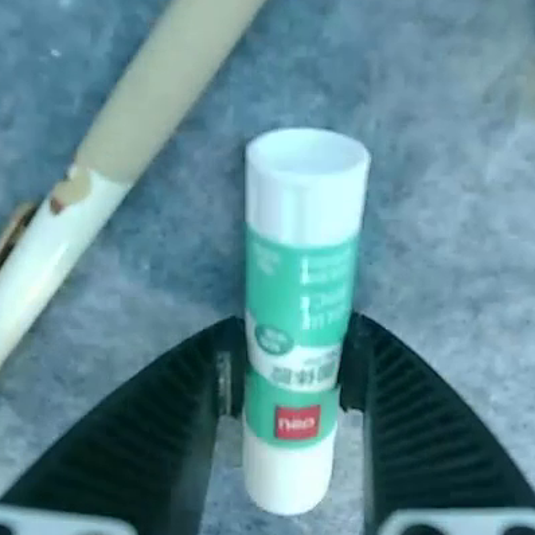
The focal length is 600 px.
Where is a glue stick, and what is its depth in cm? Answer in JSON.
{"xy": [307, 174], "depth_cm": 9.0}
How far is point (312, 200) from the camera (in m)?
0.091
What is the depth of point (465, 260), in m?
0.117
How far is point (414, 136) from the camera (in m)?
0.105
